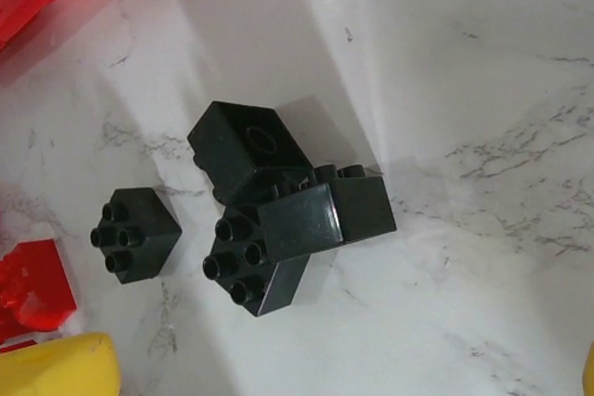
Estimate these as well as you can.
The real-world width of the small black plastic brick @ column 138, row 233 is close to 3.5 cm.
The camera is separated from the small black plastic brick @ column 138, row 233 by 20.9 cm.
